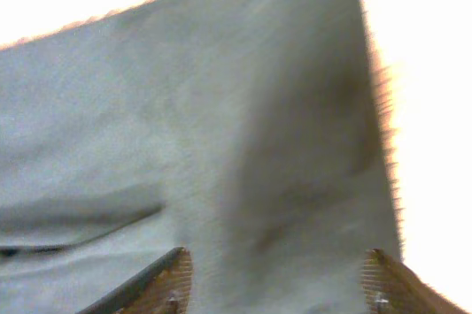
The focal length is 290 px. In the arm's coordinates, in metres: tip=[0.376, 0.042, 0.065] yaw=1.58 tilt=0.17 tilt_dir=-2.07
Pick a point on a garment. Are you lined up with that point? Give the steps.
Garment: at (183, 136)
Where the gripper would land: (293, 186)
Error right in the image: about -0.061 m
Error up in the image: about 0.023 m
Image right, in the arm's axes = (cos(yaw), sin(yaw)) = (cos(1.58), sin(1.58)) = (-0.009, 1.000)
Image up, in the arm's axes = (-sin(yaw), cos(yaw)) = (-1.000, -0.009)
Move = error right * image right + error up * image up = -0.061 * (-0.009, 1.000) + 0.023 * (-1.000, -0.009) = (-0.022, -0.061) m
New position = tip + move = (0.376, 0.042) + (-0.022, -0.061) = (0.354, -0.019) m
Distance to move = sqrt((-0.022)^2 + (-0.061)^2) = 0.065 m
Lined up (within 0.02 m)? 0.065 >= 0.02, so no
